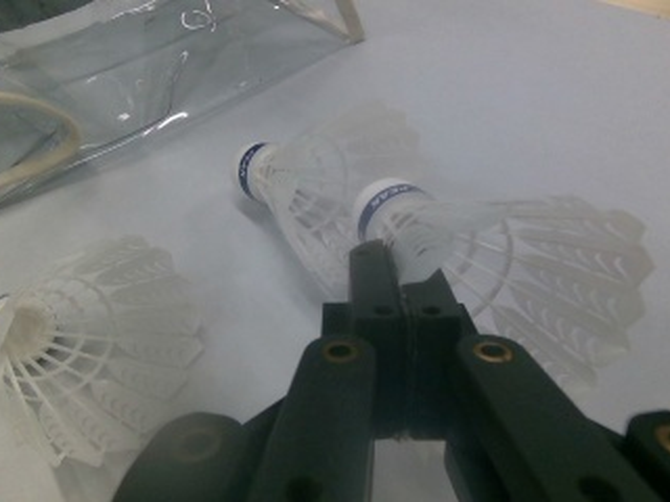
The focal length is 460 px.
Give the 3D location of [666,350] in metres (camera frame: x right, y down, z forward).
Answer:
(0.101, 0.030, 0.134)

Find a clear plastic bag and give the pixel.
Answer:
[132, 63]

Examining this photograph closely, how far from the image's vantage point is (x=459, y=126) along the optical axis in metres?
0.220

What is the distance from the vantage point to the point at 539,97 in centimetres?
22.5

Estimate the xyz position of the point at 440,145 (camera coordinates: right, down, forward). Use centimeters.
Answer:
(5.0, -5.0, 21.4)

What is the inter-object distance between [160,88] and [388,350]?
0.883 ft

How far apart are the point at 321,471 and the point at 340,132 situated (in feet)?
0.479

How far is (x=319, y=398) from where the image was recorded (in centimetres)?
6.2

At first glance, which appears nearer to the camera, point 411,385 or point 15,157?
point 411,385

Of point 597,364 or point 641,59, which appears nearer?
point 597,364

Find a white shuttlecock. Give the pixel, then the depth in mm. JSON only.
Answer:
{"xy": [488, 252], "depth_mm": 133}

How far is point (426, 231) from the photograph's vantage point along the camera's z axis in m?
0.119

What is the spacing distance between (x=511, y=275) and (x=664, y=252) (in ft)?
0.230

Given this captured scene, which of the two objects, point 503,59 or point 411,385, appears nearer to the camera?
point 411,385

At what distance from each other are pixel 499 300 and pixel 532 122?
12.2 cm

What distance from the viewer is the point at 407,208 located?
0.422 ft

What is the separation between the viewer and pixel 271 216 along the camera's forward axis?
0.656 ft

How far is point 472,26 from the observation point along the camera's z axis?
0.283m

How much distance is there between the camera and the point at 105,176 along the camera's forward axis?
238 millimetres
